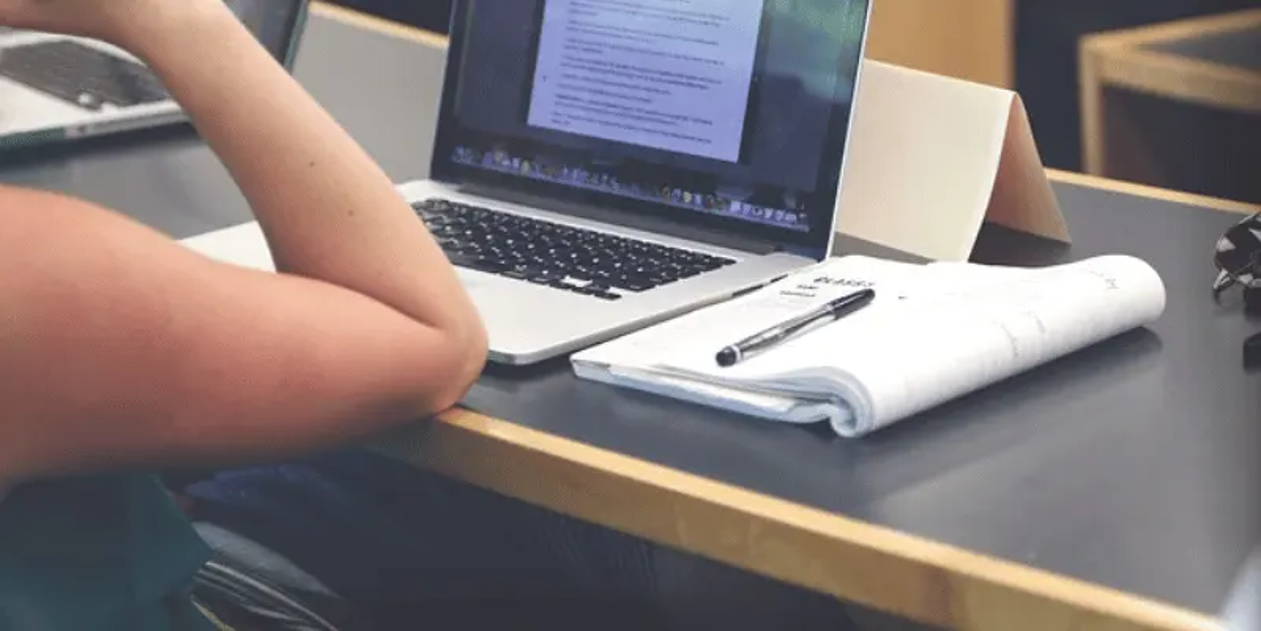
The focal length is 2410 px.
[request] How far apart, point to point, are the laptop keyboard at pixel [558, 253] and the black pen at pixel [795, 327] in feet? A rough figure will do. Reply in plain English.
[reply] My estimate is 1 foot.
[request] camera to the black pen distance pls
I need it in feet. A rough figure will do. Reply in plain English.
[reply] About 5 feet from the camera.
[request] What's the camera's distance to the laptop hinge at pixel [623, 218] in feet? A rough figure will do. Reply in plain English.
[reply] The camera is 6 feet from the laptop hinge at pixel [623, 218].
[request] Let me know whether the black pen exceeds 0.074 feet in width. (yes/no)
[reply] no
